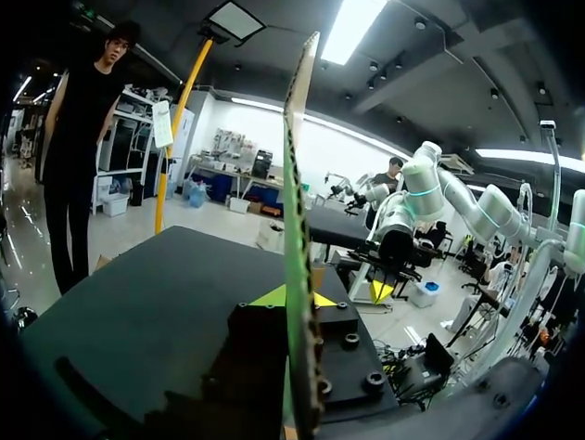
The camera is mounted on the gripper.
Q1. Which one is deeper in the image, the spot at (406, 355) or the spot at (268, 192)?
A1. spot at (268, 192)

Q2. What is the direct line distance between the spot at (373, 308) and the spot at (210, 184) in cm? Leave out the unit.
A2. 401

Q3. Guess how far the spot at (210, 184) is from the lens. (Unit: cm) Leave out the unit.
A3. 416

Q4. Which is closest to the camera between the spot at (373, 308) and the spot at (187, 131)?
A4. spot at (373, 308)

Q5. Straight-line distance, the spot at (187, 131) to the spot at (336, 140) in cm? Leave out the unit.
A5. 362

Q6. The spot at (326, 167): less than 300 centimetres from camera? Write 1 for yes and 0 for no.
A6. 0

